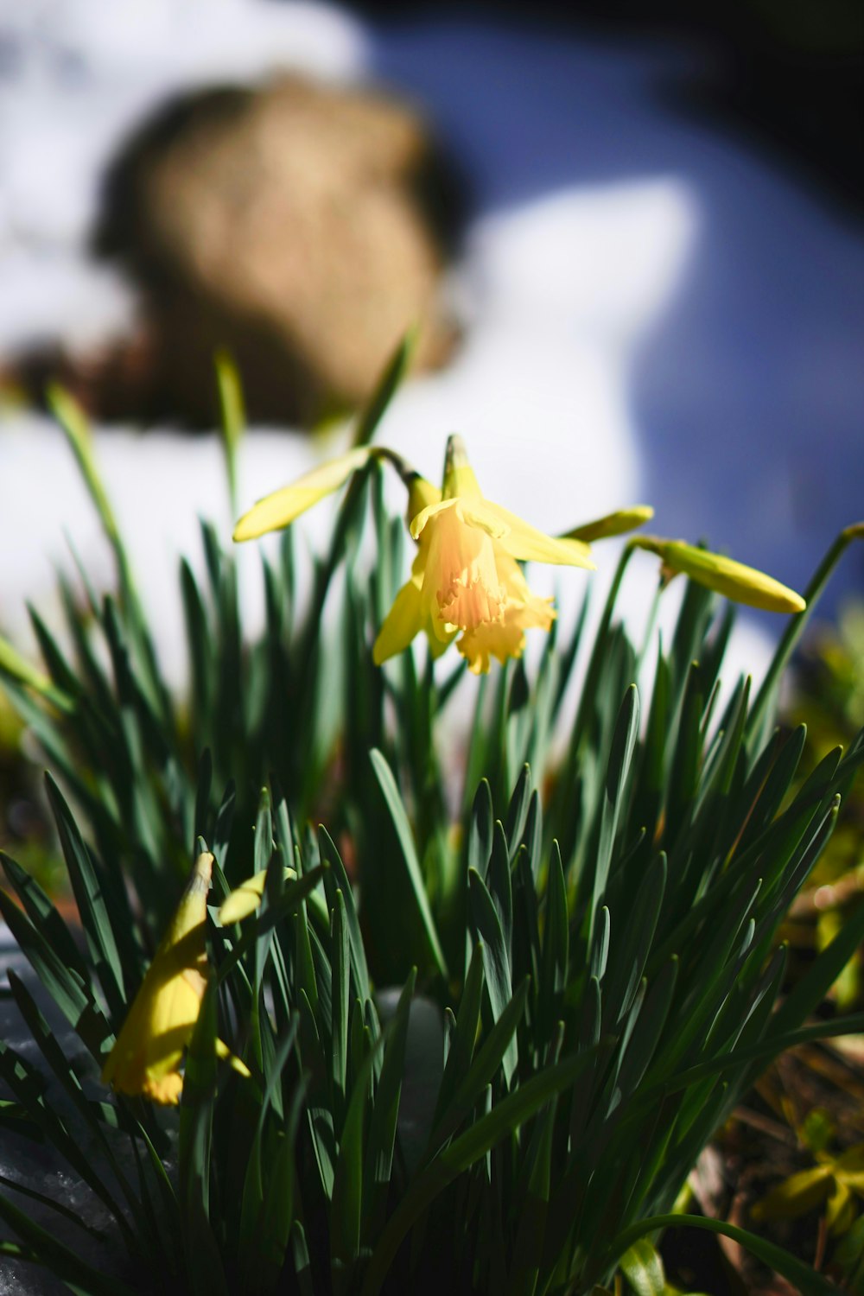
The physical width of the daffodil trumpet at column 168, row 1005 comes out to 3.5 cm.
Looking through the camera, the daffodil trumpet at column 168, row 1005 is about 35.9 cm away.
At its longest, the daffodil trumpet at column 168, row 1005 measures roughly 6.5 cm.
